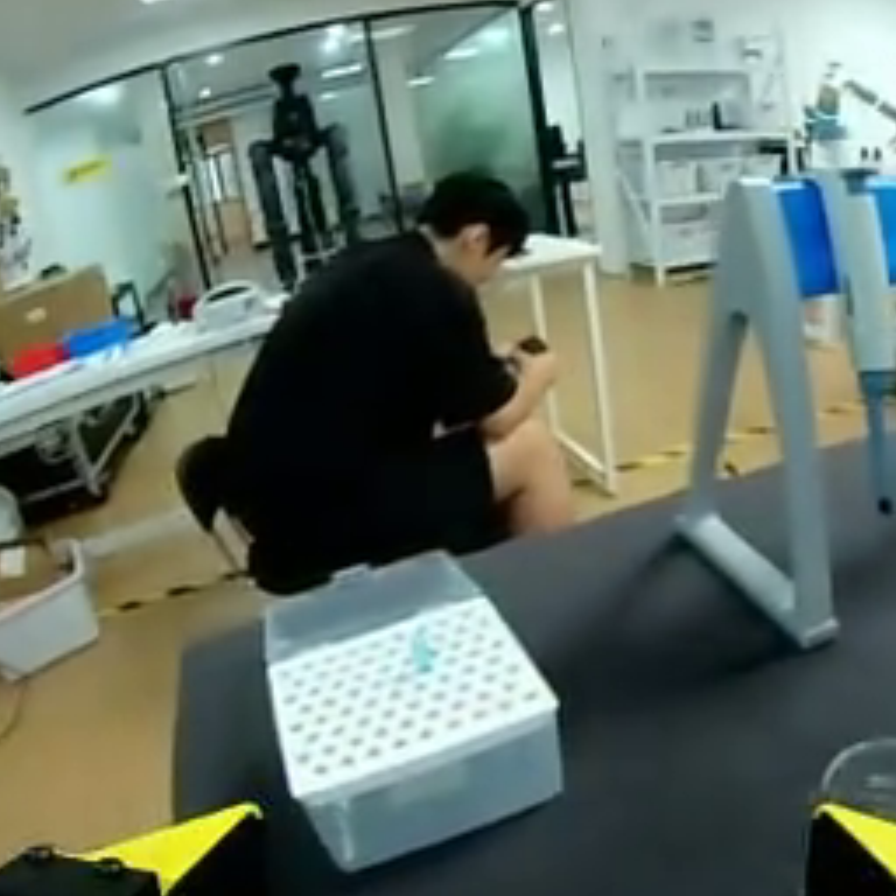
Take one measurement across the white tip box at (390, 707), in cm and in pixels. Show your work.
Actual span ≈ 12.8 cm
Edge pixels: (282, 744), (531, 661)
Span in the image = sqrt((531 - 282)^2 + (744 - 661)^2) = 262 px
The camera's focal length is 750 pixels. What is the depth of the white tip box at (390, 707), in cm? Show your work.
Depth = focal length * actual span / span in the image = 750 * 12.8 / 262 = 36.6 cm
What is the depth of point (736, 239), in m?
0.385
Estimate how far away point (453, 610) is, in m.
0.408
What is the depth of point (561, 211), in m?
5.615
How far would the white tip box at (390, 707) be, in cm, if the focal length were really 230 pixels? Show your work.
Depth = focal length * actual span / span in the image = 230 * 12.8 / 262 = 11.2 cm
